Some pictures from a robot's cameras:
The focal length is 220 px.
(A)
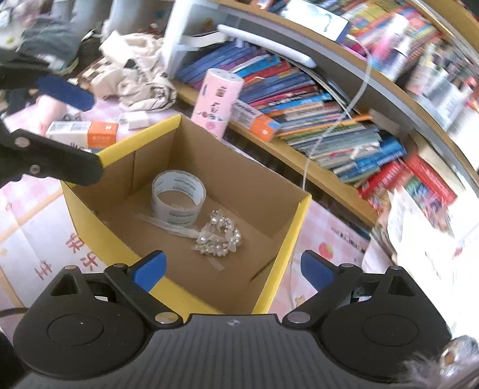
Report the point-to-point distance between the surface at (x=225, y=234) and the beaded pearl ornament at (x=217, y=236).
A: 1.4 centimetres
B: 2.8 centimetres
A
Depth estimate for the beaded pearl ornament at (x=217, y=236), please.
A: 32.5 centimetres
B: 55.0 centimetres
A
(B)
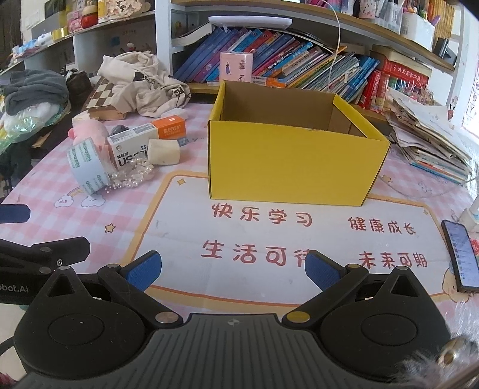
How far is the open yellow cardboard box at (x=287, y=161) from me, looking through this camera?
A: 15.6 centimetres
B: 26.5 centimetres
B
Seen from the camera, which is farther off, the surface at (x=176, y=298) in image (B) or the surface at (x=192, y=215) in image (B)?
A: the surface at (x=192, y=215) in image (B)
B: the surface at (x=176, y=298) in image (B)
A
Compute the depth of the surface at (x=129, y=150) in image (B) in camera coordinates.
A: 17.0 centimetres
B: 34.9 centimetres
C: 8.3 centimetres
B
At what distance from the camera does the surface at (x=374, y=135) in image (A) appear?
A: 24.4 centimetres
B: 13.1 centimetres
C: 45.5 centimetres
C
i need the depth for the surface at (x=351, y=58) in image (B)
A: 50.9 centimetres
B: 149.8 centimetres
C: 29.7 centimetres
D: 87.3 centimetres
A
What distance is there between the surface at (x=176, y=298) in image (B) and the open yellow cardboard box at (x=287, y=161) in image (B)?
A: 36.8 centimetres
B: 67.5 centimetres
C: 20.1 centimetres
C
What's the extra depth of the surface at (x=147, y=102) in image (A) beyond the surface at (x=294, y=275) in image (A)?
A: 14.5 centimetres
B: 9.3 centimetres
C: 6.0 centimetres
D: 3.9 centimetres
A
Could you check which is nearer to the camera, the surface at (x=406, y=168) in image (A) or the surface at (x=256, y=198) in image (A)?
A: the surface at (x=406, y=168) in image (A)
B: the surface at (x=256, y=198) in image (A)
B
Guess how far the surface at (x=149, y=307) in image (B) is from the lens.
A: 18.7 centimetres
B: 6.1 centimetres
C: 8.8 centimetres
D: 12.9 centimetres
B
